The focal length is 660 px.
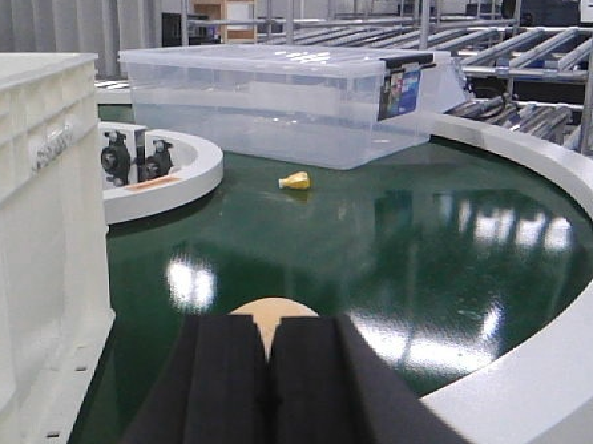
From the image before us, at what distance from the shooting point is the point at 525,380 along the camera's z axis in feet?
1.281

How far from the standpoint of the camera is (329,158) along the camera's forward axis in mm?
1004

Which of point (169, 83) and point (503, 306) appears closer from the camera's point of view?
point (503, 306)

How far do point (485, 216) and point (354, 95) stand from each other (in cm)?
27.8

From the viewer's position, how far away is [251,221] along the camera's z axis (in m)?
0.785

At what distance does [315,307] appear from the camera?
593mm

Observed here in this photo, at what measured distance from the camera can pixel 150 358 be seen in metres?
0.502

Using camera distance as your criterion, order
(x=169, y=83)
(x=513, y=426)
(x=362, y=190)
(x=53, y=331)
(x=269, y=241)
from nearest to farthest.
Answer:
(x=513, y=426), (x=53, y=331), (x=269, y=241), (x=362, y=190), (x=169, y=83)

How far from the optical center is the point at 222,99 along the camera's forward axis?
1081mm

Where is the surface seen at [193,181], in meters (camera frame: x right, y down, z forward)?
(-0.133, -0.052, 0.837)

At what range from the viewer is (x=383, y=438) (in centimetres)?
8.4

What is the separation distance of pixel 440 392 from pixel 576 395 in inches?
2.88

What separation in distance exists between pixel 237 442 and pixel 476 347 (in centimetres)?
45.8

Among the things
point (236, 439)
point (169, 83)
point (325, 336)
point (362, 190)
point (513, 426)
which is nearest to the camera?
point (236, 439)

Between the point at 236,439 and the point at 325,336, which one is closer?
the point at 236,439

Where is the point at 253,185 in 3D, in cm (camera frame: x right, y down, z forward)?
(-6.0, -5.0, 90.1)

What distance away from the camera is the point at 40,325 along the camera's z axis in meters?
0.436

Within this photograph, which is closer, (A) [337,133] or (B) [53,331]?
(B) [53,331]

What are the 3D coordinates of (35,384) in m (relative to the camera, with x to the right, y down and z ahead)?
(-0.165, 0.103, 0.414)

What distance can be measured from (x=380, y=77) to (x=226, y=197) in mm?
312

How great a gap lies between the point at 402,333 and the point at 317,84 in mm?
540

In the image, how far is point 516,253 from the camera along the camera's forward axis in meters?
0.688

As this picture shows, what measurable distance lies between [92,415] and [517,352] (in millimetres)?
266
